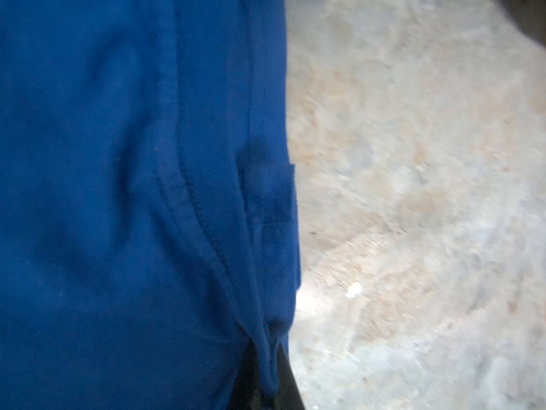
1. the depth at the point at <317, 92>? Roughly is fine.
104 millimetres
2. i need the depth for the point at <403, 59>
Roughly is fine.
116 millimetres
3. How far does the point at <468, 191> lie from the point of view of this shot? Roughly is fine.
141 millimetres
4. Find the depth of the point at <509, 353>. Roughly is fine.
176 millimetres
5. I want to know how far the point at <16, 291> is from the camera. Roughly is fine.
71 millimetres
